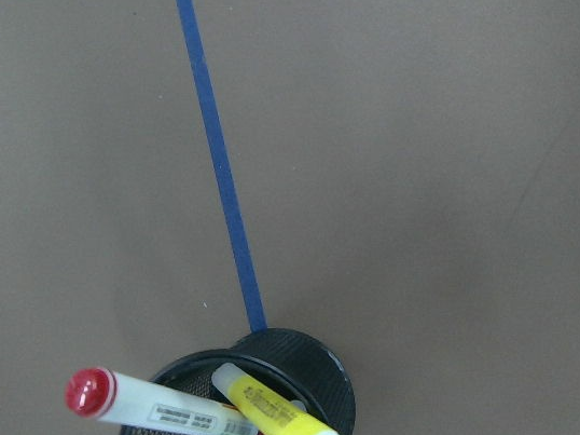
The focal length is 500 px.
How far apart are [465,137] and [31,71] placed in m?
0.282

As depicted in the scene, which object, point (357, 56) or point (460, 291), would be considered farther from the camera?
point (357, 56)

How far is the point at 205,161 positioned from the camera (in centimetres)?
30.1

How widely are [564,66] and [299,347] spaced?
0.203 metres

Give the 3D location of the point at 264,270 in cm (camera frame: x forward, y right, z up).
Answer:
(28.8, -1.5, -3.1)

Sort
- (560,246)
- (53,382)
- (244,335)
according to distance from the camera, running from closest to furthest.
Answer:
(560,246) < (244,335) < (53,382)

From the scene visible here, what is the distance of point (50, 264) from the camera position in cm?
31.6

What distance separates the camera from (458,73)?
0.277 meters

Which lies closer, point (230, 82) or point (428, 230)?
point (428, 230)

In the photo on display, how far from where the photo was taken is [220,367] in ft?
0.755

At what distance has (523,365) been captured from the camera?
25.8 cm

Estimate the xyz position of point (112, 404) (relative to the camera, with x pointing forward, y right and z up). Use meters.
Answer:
(0.156, -0.056, -0.059)

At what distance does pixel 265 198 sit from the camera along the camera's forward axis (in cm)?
29.2

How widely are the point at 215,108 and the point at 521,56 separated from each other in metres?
0.175

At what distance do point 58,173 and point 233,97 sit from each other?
0.413ft

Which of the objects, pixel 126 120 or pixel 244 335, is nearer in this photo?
pixel 244 335

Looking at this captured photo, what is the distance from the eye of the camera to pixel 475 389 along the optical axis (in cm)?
26.1

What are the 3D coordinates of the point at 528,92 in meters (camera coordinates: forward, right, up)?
(0.269, 0.128, 0.067)

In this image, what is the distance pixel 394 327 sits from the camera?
10.70 inches

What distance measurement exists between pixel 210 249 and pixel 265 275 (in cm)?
3.7

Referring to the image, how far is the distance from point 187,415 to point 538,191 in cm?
20.5

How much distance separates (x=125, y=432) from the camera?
19.8 centimetres

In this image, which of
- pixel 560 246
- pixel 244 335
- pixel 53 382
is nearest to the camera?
pixel 560 246
